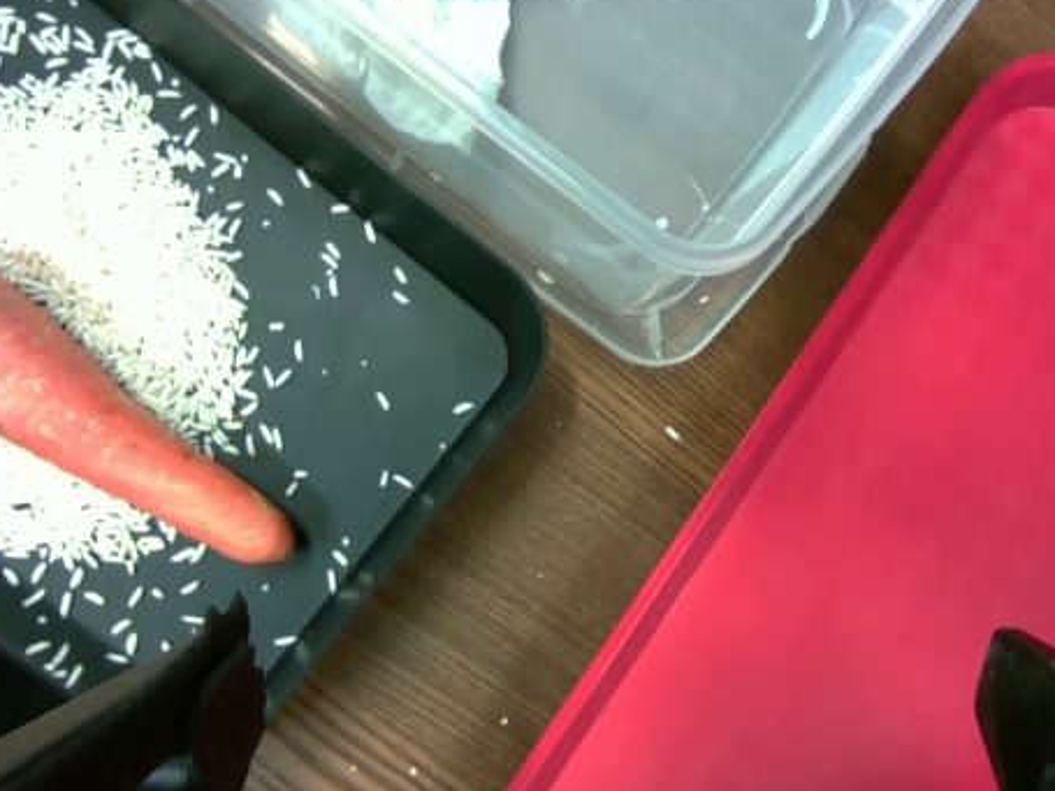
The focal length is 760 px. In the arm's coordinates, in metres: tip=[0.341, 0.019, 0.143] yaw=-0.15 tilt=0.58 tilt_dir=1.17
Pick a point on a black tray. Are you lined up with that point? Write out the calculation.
Black tray: at (411, 381)
Where the gripper would land: (539, 555)
Offset right in the image ~ -0.043 m
Offset up in the image ~ 0.056 m
Image right, in the arm's axes = (cos(yaw), sin(yaw)) = (cos(-0.15), sin(-0.15)) = (0.989, -0.149)
Image up, in the arm's axes = (-sin(yaw), cos(yaw)) = (0.149, 0.989)
Move = offset right * image right + offset up * image up = -0.043 * (0.989, -0.149) + 0.056 * (0.149, 0.989) = (-0.034, 0.062) m
New position = tip + move = (0.341, 0.019) + (-0.034, 0.062) = (0.307, 0.081) m
Distance to move = sqrt((-0.034)**2 + 0.062**2) = 0.071 m
Lined up (within 0.02 m)? 0.071 >= 0.02, so no
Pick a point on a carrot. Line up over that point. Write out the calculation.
Carrot: at (66, 390)
Where the gripper would land: (539, 555)
Offset right in the image ~ -0.134 m
Offset up in the image ~ 0.049 m
Image right, in the arm's axes = (cos(yaw), sin(yaw)) = (cos(-0.15), sin(-0.15)) = (0.989, -0.149)
Image up, in the arm's axes = (-sin(yaw), cos(yaw)) = (0.149, 0.989)
Move = offset right * image right + offset up * image up = -0.134 * (0.989, -0.149) + 0.049 * (0.149, 0.989) = (-0.125, 0.068) m
New position = tip + move = (0.341, 0.019) + (-0.125, 0.068) = (0.216, 0.087) m
Distance to move = sqrt((-0.125)**2 + 0.068**2) = 0.142 m
Already lined up (within 0.02 m)? 0.142 >= 0.02, so no
